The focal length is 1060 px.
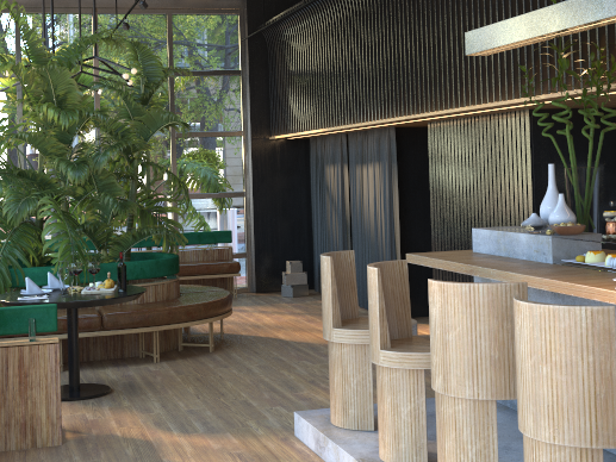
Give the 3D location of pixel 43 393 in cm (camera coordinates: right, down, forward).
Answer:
(-159, 97, 645)

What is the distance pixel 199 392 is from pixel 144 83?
3.50m

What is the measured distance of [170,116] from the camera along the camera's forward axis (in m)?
9.70

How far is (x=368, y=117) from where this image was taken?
1031 cm

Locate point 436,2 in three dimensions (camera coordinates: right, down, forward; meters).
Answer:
(1.06, -1.88, 8.61)

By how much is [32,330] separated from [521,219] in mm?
4008

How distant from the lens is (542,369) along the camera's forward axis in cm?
374

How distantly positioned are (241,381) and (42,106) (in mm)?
3212

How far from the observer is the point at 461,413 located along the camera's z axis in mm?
4524

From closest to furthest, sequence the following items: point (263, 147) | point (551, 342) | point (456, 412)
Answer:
point (551, 342) < point (456, 412) < point (263, 147)

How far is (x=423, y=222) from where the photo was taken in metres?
11.3

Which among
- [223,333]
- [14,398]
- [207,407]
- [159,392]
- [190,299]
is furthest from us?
[223,333]

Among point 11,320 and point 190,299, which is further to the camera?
point 190,299

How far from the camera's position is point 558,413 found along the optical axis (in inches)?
146

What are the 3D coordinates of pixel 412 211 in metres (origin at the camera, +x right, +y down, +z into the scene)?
(1.11, -0.22, 11.28)

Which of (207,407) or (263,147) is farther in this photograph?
(263,147)

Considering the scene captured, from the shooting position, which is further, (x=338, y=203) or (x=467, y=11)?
(x=338, y=203)

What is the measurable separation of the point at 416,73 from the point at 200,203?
550cm

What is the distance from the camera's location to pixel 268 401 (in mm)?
7504

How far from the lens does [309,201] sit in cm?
1417

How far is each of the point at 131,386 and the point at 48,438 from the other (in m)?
1.75

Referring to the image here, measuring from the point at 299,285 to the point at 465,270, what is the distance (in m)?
7.59

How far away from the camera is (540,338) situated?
3.74m
